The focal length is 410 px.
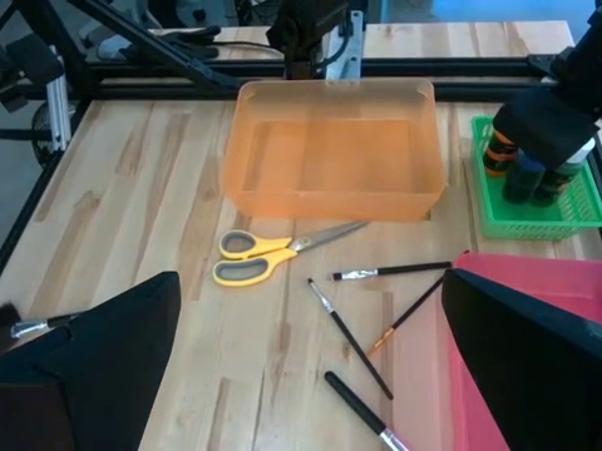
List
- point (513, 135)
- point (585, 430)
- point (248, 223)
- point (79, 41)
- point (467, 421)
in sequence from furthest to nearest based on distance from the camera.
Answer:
point (79, 41) > point (248, 223) > point (467, 421) > point (513, 135) > point (585, 430)

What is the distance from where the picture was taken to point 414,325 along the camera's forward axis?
441mm

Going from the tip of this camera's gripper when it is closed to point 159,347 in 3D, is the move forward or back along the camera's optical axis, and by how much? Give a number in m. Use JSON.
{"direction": "back", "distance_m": 0.020}

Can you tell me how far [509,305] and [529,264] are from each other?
0.374 meters

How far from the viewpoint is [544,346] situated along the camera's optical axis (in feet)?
0.244

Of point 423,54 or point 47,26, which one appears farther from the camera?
point 423,54

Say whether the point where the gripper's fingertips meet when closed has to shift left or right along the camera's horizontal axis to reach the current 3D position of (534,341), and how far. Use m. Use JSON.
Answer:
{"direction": "right", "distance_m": 0.038}

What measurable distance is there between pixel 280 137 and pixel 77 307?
1.141 ft

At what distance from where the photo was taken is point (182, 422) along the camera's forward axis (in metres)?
0.407

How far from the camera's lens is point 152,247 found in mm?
514

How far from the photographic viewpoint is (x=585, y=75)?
1.043 feet

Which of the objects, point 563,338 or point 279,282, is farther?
point 279,282

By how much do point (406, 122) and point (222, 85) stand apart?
0.916 feet

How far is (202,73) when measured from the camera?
0.600 metres

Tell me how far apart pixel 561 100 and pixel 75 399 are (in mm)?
394

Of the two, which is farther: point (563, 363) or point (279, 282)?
point (279, 282)

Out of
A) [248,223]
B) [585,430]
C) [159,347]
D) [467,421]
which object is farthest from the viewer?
[248,223]

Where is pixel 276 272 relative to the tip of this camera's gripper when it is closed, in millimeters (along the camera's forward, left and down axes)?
(374, 35, 38)

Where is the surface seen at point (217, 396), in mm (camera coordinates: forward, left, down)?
(417, 86, 176)

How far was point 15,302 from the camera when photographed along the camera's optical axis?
1.601ft

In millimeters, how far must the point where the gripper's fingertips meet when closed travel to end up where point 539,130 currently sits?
293

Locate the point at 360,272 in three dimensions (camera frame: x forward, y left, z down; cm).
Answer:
(47.2, -6.7, 5.3)

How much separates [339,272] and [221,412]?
19.5 cm

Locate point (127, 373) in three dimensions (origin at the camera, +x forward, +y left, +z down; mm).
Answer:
(76, 33, 28)

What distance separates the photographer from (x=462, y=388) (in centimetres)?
40.4

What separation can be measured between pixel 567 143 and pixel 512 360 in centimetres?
29.8

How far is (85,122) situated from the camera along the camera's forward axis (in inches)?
25.34
